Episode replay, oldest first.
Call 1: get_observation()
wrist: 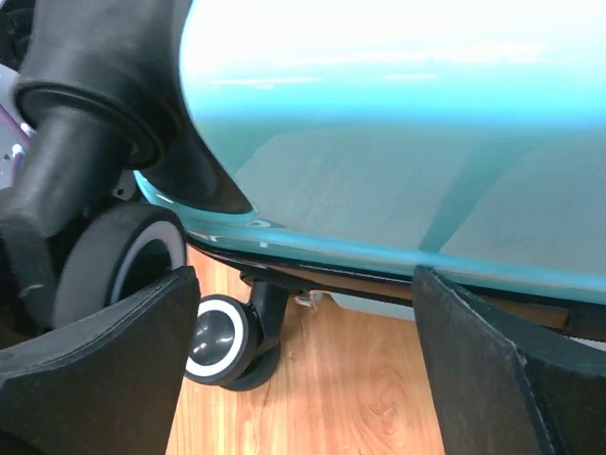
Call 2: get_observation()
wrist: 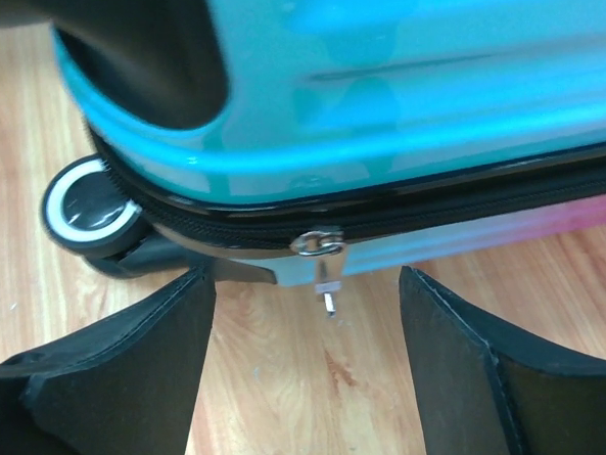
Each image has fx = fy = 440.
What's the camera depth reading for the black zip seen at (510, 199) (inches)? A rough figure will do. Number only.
5

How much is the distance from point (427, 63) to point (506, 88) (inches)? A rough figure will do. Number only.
1

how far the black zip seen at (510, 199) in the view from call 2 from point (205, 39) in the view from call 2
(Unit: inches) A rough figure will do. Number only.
4

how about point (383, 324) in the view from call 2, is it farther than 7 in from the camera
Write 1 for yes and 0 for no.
1

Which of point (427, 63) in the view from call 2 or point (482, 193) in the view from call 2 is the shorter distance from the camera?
point (427, 63) in the view from call 2

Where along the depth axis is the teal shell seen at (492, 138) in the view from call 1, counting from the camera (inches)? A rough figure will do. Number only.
3

